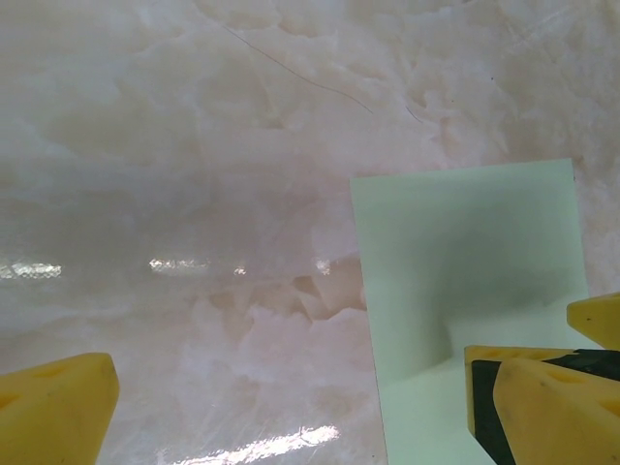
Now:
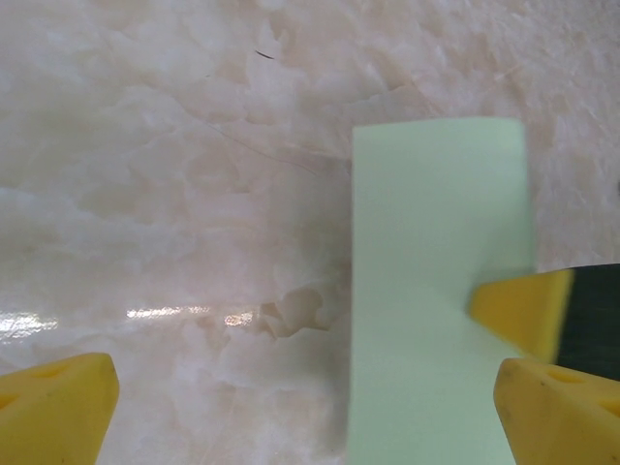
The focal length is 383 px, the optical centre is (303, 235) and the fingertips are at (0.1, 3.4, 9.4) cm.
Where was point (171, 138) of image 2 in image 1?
[177, 45]
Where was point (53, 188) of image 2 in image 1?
[7, 107]
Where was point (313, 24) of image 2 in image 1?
out of view
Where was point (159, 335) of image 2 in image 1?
[160, 317]
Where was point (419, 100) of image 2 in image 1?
[498, 19]
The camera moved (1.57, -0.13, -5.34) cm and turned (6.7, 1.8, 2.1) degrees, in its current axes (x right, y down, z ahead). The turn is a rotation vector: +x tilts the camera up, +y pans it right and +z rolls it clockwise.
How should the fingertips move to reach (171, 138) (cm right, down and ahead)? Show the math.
Match in image 1: (177, 45)
Lens distortion: small
Corrected for the turn = (177, 45) rotated by (-6.7, -1.8, -2.1) degrees = (164, 101)
Parallax in y = 101 - 138 = -37 px
Pixels from centre = 101 - 235 = -134 px
Depth = (focal length * move down - pixels from centre * move ahead) / parallax = (383 * (-0.13) - (-134) * (-5.34)) / (-37) = (-49.79 - 715.56) / (-37) = -765.35 / (-37) = 20.7 cm
Right of the camera = (x - centre x) * depth / focal length = (171 - 303) * 20.7 / 383 = -7.1 cm
Down from the camera = (y - centre y) * depth / focal length = (138 - 235) * 20.7 / 383 = -5.2 cm
From the fingertips = (right, down, depth) - fingertips = (-7.1, -5.2, 20.7) - (0.1, 3.4, 9.4) = (-7.2, -8.6, 11.3) cm
Is that point where the fingertips would close? no
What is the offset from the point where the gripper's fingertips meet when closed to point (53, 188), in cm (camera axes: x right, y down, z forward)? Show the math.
Match in image 1: (7, 107)
Lens distortion: small
Corrected for the turn = (7, 107) rotated by (-6.7, -1.8, -2.1) degrees = (-7, 164)
Parallax in x = -7 - 53 = -60 px
Pixels from centre = -7 - 303 = -310 px
Depth = (focal length * move right - pixels from centre * move ahead) / parallax = (383 * 1.57 - (-310) * (-5.34)) / (-60) = (601.31 - 1655.4) / (-60) = -1054.09 / (-60) = 17.6 cm
Right of the camera = (x - centre x) * depth / focal length = (53 - 303) * 17.6 / 383 = -11.5 cm
Down from the camera = (y - centre y) * depth / focal length = (188 - 235) * 17.6 / 383 = -2.2 cm
From the fingertips = (right, down, depth) - fingertips = (-11.5, -2.2, 17.6) - (0.1, 3.4, 9.4) = (-11.6, -5.6, 8.2) cm
Is that point where the fingertips would close? no
